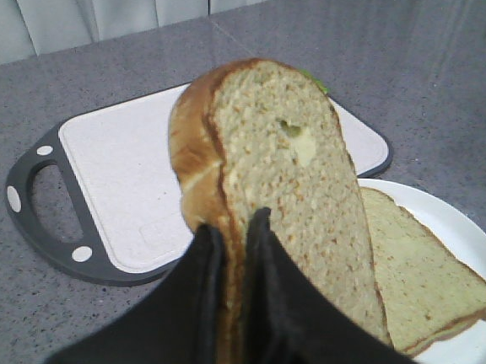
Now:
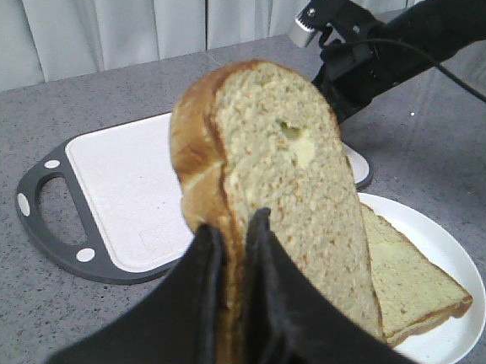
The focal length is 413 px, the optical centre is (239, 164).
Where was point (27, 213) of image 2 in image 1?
[17, 209]
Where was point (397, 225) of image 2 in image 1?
[420, 217]
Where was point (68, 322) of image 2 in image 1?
[65, 329]
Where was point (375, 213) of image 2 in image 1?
[396, 203]
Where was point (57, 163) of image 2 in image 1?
[50, 149]
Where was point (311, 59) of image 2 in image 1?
[324, 23]
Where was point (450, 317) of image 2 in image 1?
[479, 320]
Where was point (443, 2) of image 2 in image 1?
moved
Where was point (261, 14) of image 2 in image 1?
out of view
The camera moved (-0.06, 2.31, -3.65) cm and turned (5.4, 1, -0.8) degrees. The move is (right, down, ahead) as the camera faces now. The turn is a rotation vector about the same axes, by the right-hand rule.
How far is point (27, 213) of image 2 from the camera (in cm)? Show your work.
Same point in image 1: (17, 209)
Lens distortion: small
With the camera's turn undone = (17, 209) rotated by (-5.4, -1, 0.8) degrees = (3, 246)
Disparity in y = 246 − 213 = 33 px
Pixels from centre = 246 − 164 = 82 px
Depth = (focal length × move down − pixels from centre × move ahead) / disparity = (413 × 2.31 − 82 × (-3.65)) / 33 = (954.03 − (-299.3)) / 33 = 1253.33 / 33 = 38.0 cm
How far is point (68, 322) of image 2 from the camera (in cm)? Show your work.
Same point in image 1: (65, 329)
Lens distortion: small
With the camera's turn undone = (65, 329) rotated by (-5.4, -1, 0.8) degrees = (46, 375)
Disparity in y = 375 − 322 = 53 px
Pixels from centre = 375 − 164 = 211 px
Depth = (focal length × move down − pixels from centre × move ahead) / disparity = (413 × 2.31 − 211 × (-3.65)) / 53 = (954.03 − (-770.15)) / 53 = 1724.18 / 53 = 32.5 cm
